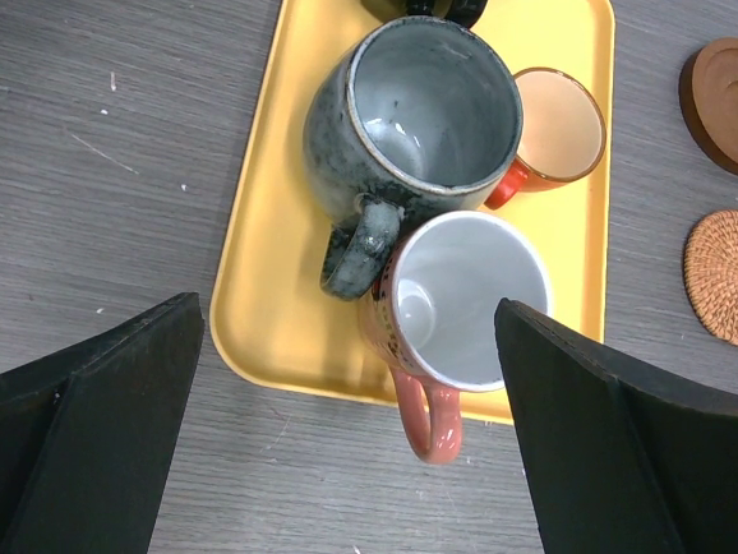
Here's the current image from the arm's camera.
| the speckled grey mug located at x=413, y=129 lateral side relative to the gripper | right |
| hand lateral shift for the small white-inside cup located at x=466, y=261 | right 2.1 inches |
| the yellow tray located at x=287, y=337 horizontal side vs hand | left |
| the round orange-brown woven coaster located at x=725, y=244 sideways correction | right 10.2 inches |
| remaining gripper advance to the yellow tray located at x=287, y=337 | 1.8 inches |
